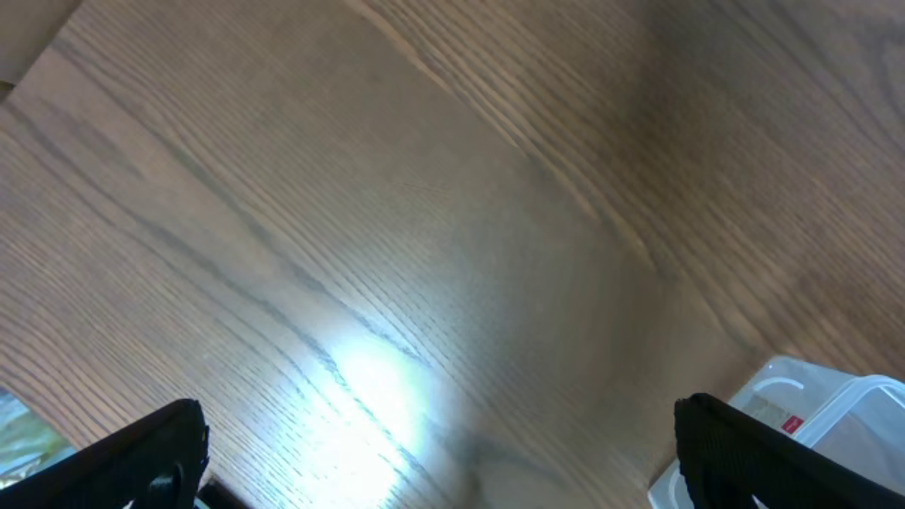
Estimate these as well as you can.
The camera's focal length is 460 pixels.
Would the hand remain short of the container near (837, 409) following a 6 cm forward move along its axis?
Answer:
yes
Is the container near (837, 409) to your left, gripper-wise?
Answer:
no
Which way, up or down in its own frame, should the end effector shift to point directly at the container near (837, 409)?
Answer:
down
